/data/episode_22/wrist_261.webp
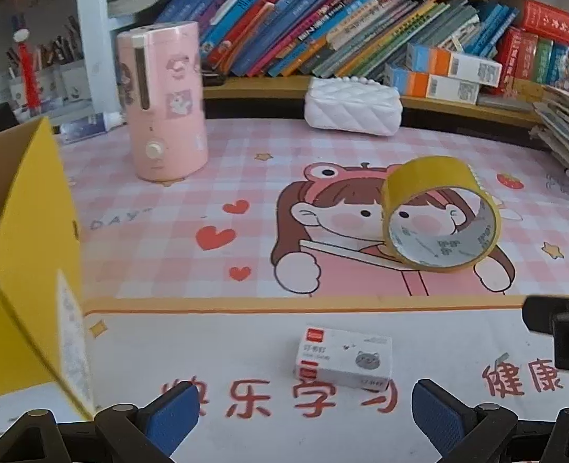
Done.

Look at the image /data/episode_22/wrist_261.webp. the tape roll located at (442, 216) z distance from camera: 351 mm
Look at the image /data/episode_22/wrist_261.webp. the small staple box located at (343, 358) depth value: 207 mm
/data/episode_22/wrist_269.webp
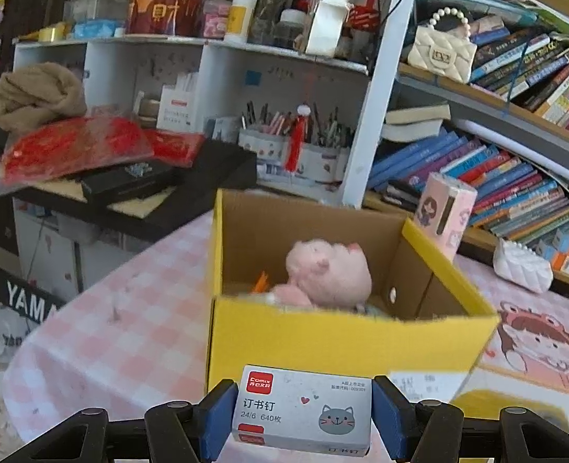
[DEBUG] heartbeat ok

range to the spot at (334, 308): 405 mm
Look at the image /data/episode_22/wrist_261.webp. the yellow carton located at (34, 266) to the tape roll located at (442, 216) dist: 332 mm
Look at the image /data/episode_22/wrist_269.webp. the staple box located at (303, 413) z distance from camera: 122 mm
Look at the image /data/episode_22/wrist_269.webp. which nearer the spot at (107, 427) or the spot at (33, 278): the spot at (107, 427)
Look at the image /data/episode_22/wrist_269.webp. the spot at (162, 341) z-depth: 354 mm
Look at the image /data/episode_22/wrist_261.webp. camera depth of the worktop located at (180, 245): 312 mm
